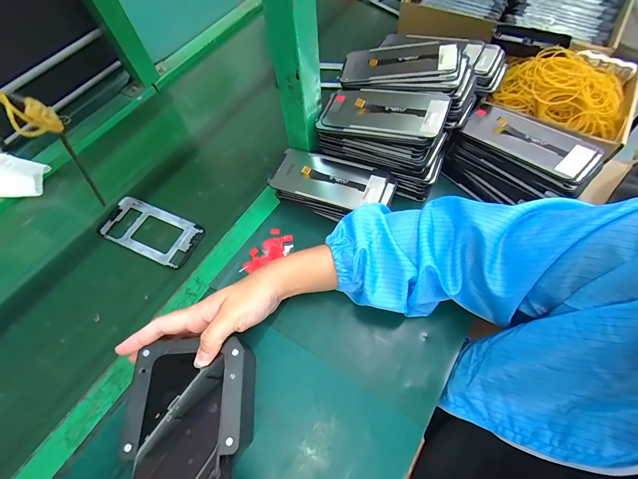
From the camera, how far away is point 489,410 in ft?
0.982

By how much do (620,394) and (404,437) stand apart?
199 millimetres

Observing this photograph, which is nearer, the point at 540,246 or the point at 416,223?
the point at 540,246

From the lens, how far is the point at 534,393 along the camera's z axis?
0.863ft

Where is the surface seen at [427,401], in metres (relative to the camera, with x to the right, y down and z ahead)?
(0.121, 0.182, 0.349)

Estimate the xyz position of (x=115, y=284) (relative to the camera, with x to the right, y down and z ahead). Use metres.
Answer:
(-0.287, 0.064, 0.440)

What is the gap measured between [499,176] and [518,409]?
0.291 metres

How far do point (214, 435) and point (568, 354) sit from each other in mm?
306

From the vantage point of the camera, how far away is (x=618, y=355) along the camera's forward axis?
8.07 inches

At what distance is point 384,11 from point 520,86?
1.488 ft

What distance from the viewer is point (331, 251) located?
1.182 ft

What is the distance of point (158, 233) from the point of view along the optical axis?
474 millimetres

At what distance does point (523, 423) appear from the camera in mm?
267

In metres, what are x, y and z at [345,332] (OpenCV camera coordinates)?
(0.034, 0.117, 0.391)

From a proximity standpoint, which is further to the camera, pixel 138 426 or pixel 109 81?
pixel 109 81

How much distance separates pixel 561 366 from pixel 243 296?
0.915ft

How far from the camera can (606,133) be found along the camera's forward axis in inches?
17.69

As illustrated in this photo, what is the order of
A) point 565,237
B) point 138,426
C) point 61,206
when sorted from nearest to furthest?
1. point 565,237
2. point 138,426
3. point 61,206

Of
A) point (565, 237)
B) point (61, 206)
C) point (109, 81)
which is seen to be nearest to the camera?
point (565, 237)

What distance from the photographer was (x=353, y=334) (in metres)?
0.389

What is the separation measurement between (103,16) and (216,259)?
0.454m

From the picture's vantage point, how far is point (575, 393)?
0.236 m

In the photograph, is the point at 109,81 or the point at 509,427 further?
the point at 109,81
